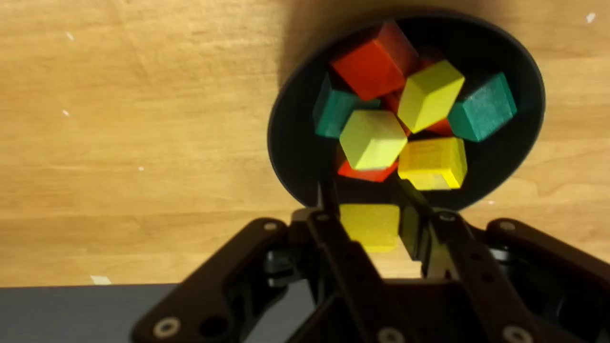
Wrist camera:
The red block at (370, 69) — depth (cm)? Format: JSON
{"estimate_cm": 20.9}
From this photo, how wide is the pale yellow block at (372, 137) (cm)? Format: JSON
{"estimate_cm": 4.7}
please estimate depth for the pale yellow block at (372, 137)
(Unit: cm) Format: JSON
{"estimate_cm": 22.5}
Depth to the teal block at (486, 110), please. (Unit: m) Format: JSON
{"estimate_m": 0.222}
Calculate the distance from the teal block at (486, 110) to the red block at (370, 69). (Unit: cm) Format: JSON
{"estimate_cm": 8.1}
